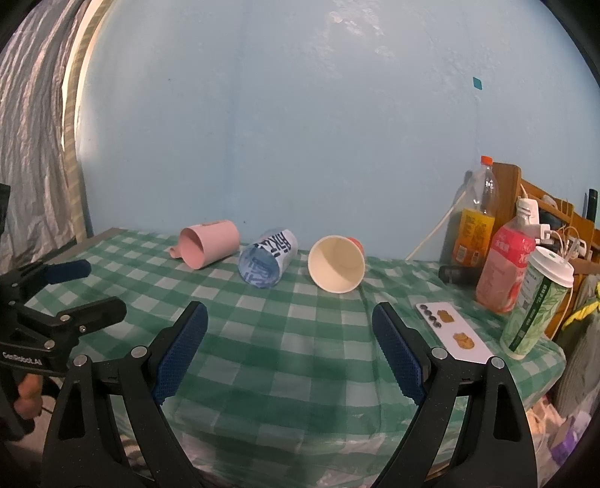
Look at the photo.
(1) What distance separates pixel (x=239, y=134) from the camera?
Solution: About 0.436 meters from the camera.
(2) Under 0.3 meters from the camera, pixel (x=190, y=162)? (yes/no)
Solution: no
